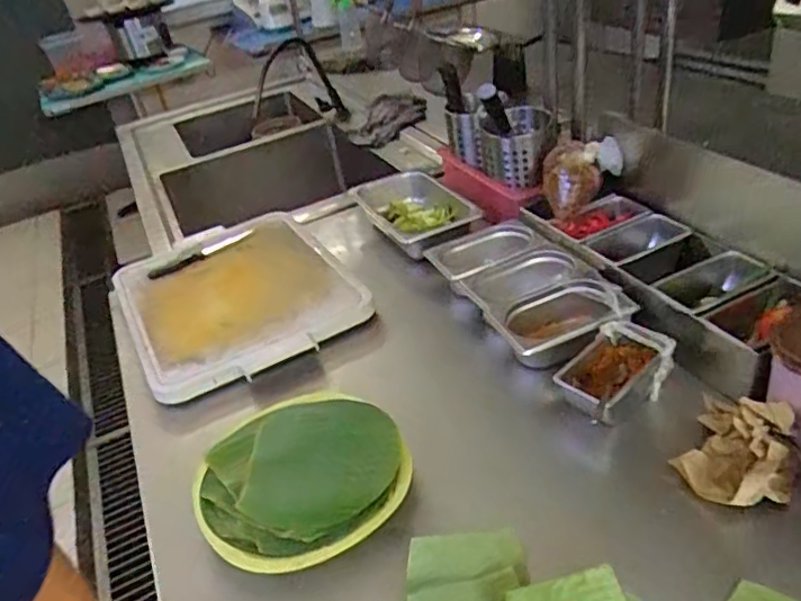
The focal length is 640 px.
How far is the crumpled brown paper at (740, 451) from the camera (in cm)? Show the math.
Edge pixels: (668, 461), (797, 461)
Real size ≈ 13.2 cm
Size in pixels = 797 - 668 = 129 px
Distance from the camera = focal length * real size / size in pixels = 640 * 13.2 / 129 = 65.5 cm
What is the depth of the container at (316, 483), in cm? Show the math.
Edge pixels: (201, 532), (399, 432)
Real size ≈ 25.1 cm
Size in pixels = sqrt((399 - 201)^2 + (532 - 432)^2) = 222 px
Distance from the camera = focal length * real size / size in pixels = 640 * 25.1 / 222 = 72.4 cm
